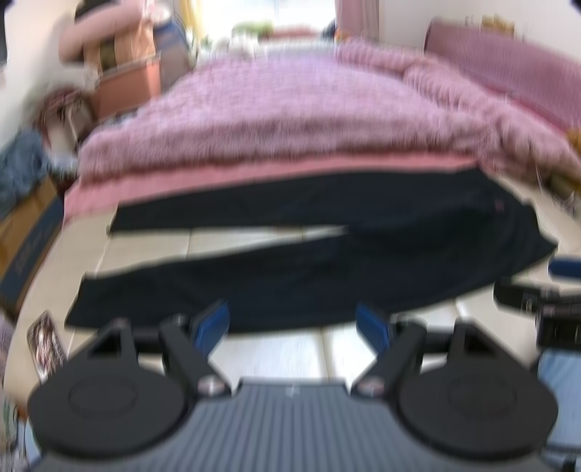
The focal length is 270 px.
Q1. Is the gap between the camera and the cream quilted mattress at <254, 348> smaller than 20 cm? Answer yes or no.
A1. No.

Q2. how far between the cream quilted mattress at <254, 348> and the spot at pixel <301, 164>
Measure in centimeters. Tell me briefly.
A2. Around 42.2 cm, point to point.

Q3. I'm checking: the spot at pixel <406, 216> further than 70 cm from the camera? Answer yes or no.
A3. No.

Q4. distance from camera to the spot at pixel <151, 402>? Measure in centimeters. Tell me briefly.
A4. The spot at pixel <151, 402> sits about 4.9 cm away.

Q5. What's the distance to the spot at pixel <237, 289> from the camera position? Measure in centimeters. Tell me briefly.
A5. The depth is 37.2 cm.

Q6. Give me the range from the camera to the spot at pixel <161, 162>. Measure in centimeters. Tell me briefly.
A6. 56.8 cm or so.

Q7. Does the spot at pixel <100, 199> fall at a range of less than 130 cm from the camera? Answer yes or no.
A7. Yes.

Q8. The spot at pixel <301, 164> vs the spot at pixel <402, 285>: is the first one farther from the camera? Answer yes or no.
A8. Yes.

